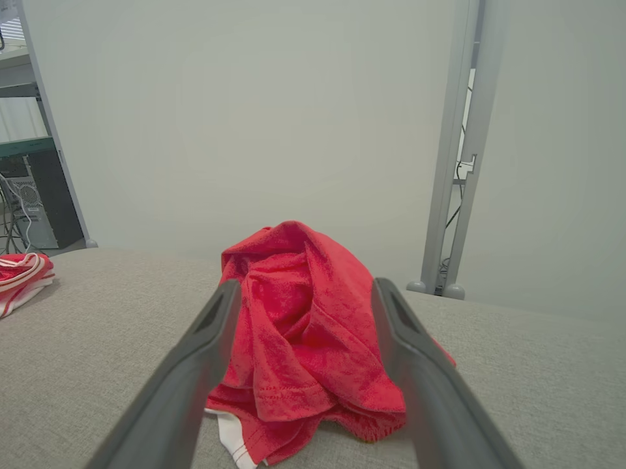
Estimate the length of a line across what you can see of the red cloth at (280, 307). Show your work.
Real size ≈ 13.9 cm
Endpoints: (261, 230), (312, 434)
Size in the image = √((312 − 261)² + (434 − 230)²) = 210 px
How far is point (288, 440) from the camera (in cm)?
18.8
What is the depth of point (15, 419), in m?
0.230
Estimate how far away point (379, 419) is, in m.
0.197
